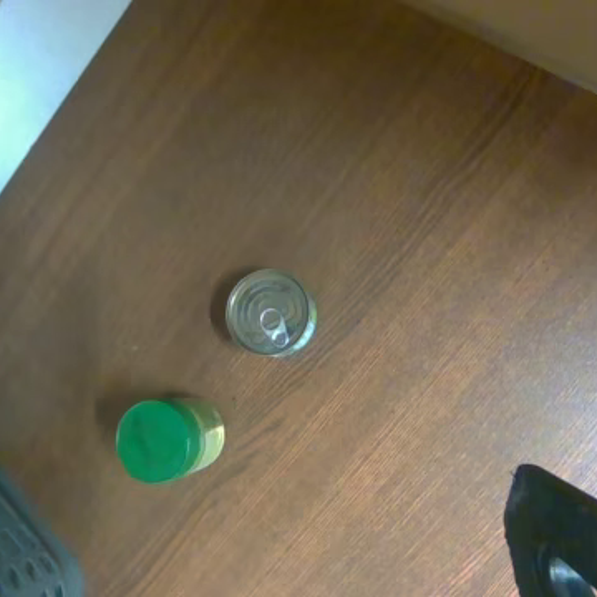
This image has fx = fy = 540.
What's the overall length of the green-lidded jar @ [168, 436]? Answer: approximately 93 mm
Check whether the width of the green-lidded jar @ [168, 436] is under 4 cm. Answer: nope
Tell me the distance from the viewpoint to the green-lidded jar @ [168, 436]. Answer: approximately 423 mm
